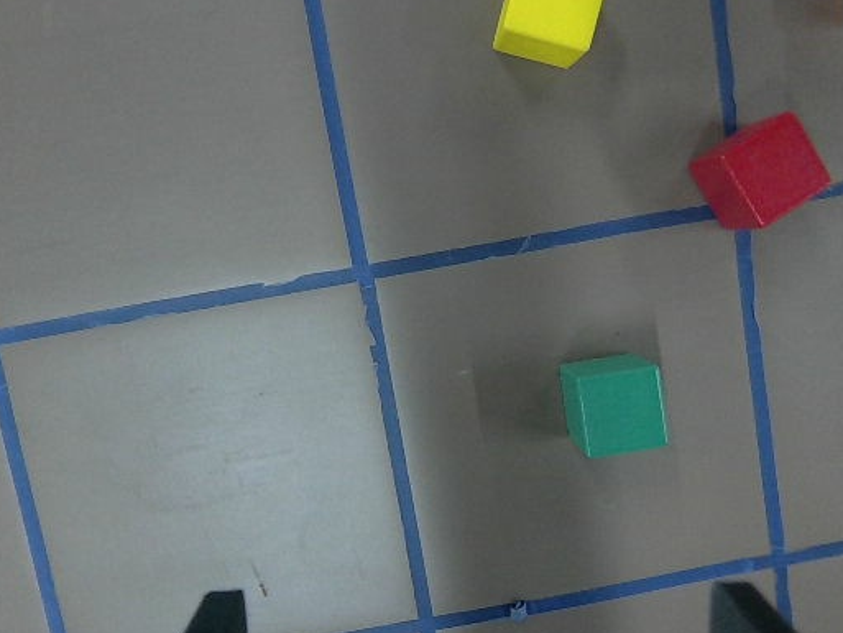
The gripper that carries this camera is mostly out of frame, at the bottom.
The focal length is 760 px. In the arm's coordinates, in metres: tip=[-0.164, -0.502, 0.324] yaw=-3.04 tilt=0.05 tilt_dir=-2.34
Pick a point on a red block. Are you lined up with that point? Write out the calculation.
Red block: at (764, 170)
Going straight down, the gripper lands at: (416, 379)
Error right in the image ≈ 0.197 m
Error up in the image ≈ 0.123 m
Image right, in the arm's axes = (cos(yaw), sin(yaw)) = (cos(-3.04), sin(-3.04)) = (-0.995, -0.101)
Image up, in the arm's axes = (-sin(yaw), cos(yaw)) = (0.101, -0.995)
Move = error right * image right + error up * image up = 0.197 * (-0.995, -0.101) + 0.123 * (0.101, -0.995) = (-0.184, -0.142) m
New position = tip + move = (-0.164, -0.502) + (-0.184, -0.142) = (-0.348, -0.644) m
Distance to move = sqrt((-0.184)^2 + (-0.142)^2) = 0.232 m
Lined up (within 0.02 m)? 0.232 >= 0.02, so no
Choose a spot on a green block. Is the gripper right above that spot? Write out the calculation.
Green block: at (612, 393)
Going straight down, the gripper lands at: (416, 379)
Error right in the image ≈ 0.111 m
Error up in the image ≈ -0.003 m
Image right, in the arm's axes = (cos(yaw), sin(yaw)) = (cos(-3.04), sin(-3.04)) = (-0.995, -0.101)
Image up, in the arm's axes = (-sin(yaw), cos(yaw)) = (0.101, -0.995)
Move = error right * image right + error up * image up = 0.111 * (-0.995, -0.101) + (-0.003) * (0.101, -0.995) = (-0.111, -0.008) m
New position = tip + move = (-0.164, -0.502) + (-0.111, -0.008) = (-0.275, -0.510) m
Distance to move = sqrt((-0.111)^2 + (-0.008)^2) = 0.111 m
Lined up (within 0.02 m)? 0.111 >= 0.02, so no
